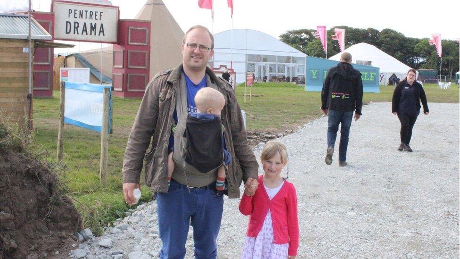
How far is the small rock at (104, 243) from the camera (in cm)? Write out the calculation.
Edges: (97, 243), (112, 243)
Physical span ≈ 12.9 cm
Span in the image = 112 − 97 = 15 px
Focal length ≈ 530 px
Distance from the camera = focal length × physical span ÷ span in the image = 530 × 12.9 ÷ 15 = 455.8 cm
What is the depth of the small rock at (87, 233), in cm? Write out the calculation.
Edges: (83, 229), (91, 239)
Physical span ≈ 11.3 cm
Span in the image = √((91 − 83)² + (239 − 229)²) = 13 px
Distance from the camera = focal length × physical span ÷ span in the image = 530 × 11.3 ÷ 13 = 460.7 cm
